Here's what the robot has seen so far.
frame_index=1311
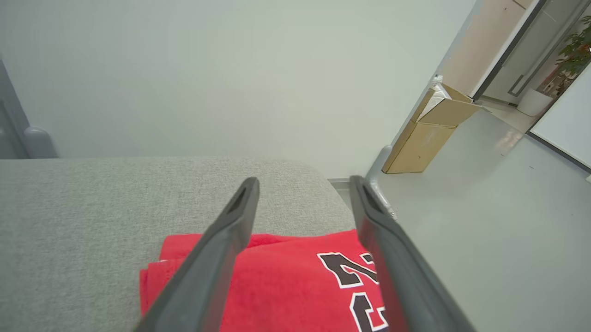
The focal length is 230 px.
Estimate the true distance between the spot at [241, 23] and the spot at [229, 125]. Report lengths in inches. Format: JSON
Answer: {"result_in": 9.1}
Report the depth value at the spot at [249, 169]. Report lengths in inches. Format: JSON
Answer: {"result_in": 13.5}
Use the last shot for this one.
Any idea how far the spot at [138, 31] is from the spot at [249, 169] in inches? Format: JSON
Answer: {"result_in": 13.1}
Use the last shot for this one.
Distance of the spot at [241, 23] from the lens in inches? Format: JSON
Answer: {"result_in": 17.6}
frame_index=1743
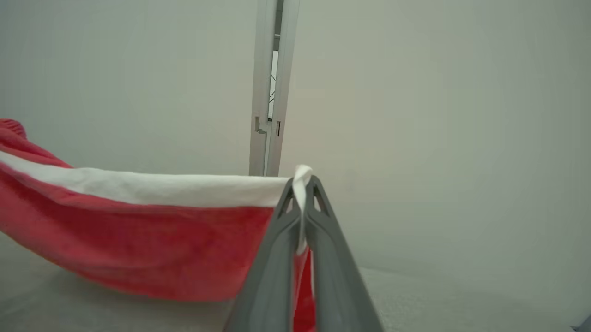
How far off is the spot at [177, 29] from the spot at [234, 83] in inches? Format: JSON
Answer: {"result_in": 6.6}
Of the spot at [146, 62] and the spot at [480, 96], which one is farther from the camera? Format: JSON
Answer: {"result": "spot at [146, 62]"}
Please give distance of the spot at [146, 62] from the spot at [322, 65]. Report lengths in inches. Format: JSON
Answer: {"result_in": 16.5}
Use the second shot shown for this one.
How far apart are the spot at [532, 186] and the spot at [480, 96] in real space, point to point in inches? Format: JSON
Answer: {"result_in": 9.7}
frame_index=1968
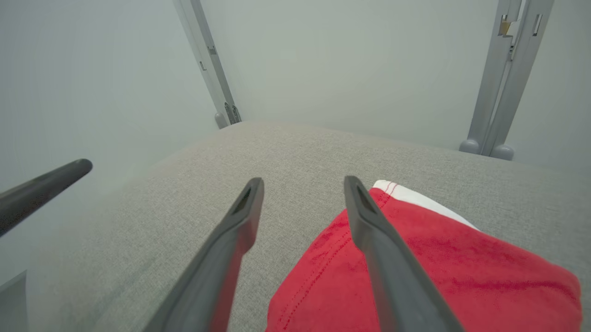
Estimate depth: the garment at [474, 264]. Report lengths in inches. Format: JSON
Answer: {"result_in": 5.2}
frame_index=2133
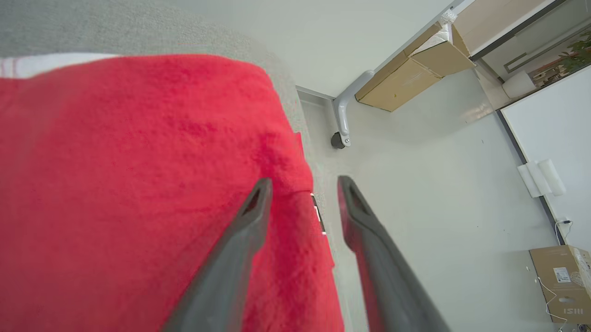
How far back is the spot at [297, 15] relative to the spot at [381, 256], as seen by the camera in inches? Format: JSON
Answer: {"result_in": 19.6}
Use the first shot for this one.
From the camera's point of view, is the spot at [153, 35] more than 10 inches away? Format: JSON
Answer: {"result": true}
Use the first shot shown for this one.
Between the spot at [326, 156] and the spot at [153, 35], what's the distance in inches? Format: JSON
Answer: {"result_in": 21.9}
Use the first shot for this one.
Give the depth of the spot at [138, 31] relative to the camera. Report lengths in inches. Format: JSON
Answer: {"result_in": 15.7}
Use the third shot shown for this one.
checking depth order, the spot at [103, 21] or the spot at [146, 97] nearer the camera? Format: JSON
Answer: {"result": "spot at [103, 21]"}
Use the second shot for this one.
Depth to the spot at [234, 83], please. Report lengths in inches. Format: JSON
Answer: {"result_in": 20.3}
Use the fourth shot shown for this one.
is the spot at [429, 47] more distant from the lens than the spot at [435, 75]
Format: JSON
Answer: {"result": false}
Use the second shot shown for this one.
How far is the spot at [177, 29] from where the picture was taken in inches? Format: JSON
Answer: {"result_in": 19.4}
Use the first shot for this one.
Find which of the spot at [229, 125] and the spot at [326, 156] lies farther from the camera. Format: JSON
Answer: {"result": "spot at [326, 156]"}
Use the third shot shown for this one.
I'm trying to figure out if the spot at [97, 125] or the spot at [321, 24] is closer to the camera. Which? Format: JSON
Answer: {"result": "spot at [321, 24]"}
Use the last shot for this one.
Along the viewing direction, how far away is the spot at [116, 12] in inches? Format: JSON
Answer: {"result_in": 8.0}
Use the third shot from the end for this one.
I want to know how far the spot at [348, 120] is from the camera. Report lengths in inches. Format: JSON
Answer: {"result_in": 19.8}
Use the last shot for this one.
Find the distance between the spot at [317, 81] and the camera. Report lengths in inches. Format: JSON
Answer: {"result_in": 32.1}
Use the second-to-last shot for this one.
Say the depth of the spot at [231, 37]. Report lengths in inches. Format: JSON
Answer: {"result_in": 35.0}
